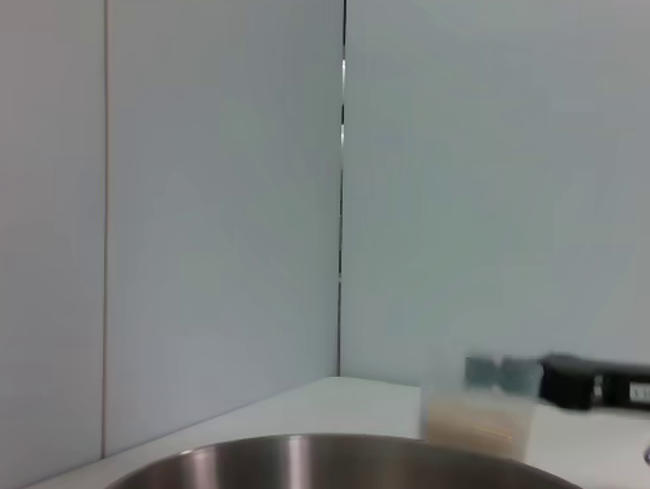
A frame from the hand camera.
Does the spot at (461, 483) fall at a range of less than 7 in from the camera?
no
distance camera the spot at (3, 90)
553 mm
